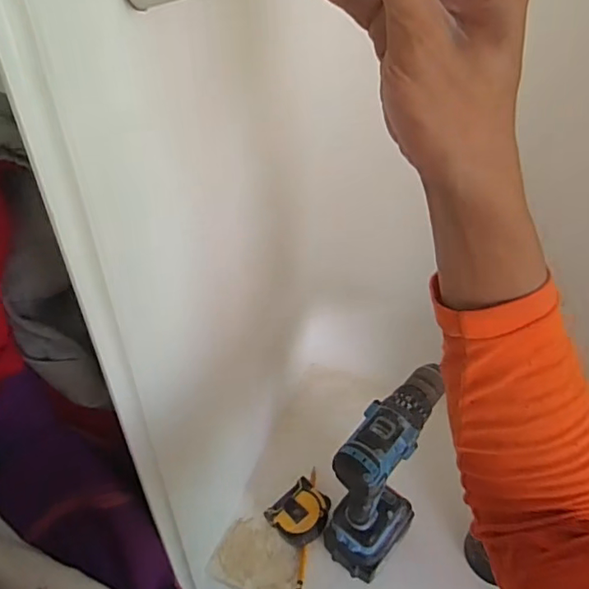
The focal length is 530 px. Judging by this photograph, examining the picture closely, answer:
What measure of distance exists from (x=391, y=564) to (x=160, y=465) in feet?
1.232

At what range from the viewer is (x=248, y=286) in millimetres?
592

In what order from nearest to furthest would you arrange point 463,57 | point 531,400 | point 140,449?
point 463,57
point 531,400
point 140,449

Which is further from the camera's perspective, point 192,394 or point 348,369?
point 348,369

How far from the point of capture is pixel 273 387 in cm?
79.6

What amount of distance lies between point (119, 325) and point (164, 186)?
10.7 cm

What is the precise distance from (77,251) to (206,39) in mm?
185

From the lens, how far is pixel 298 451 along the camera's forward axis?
0.845 meters

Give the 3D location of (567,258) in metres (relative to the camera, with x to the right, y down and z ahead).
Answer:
(0.327, -0.043, 0.645)

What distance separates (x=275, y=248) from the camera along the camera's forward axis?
64.1 centimetres

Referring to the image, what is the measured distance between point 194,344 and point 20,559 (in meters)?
0.237

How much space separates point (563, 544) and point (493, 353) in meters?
0.125

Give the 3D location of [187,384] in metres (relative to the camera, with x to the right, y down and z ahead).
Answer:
(-0.103, 0.087, 0.510)

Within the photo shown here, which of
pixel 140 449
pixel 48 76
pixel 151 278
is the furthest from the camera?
pixel 140 449

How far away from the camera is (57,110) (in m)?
0.270

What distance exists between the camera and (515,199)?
0.261 m

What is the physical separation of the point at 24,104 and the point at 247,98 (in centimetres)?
24.7

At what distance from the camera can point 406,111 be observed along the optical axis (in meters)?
0.235

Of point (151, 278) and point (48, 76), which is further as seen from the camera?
point (151, 278)

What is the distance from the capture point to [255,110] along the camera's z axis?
49.4 centimetres

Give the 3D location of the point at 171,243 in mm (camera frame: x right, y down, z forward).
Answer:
(-99, -41, 418)

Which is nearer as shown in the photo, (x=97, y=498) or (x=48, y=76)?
(x=48, y=76)

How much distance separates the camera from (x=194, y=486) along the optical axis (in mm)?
605
